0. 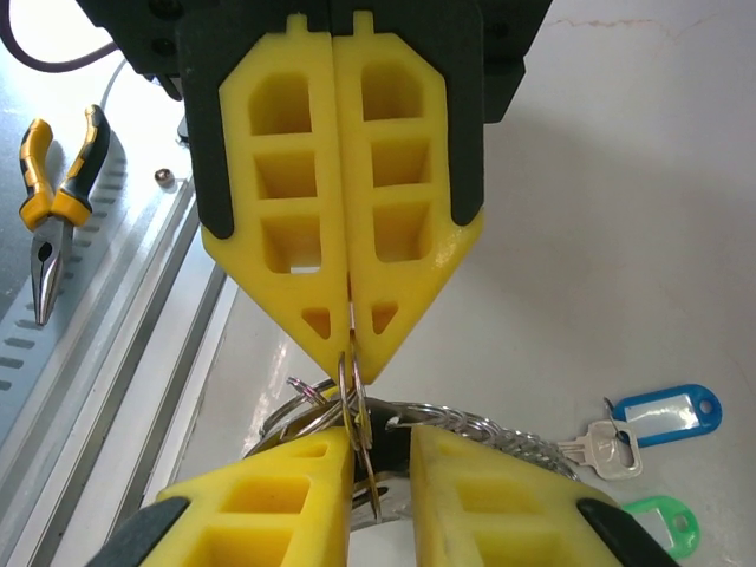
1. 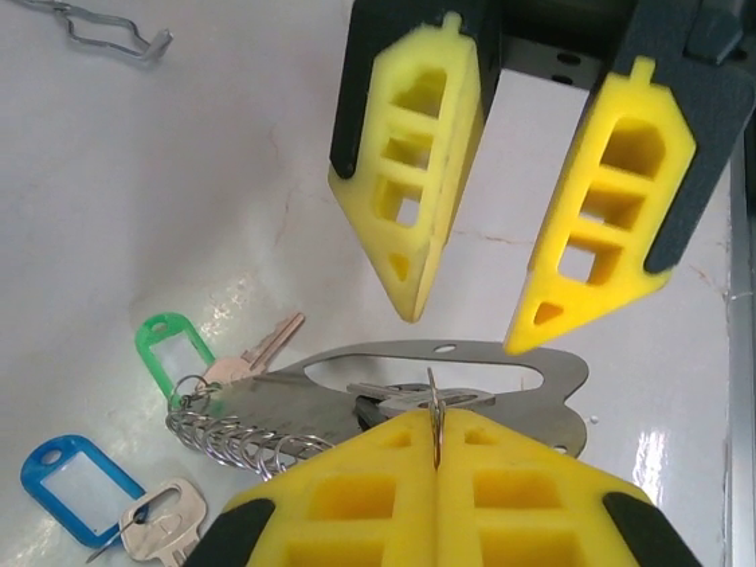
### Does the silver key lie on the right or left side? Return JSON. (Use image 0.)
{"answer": "right"}

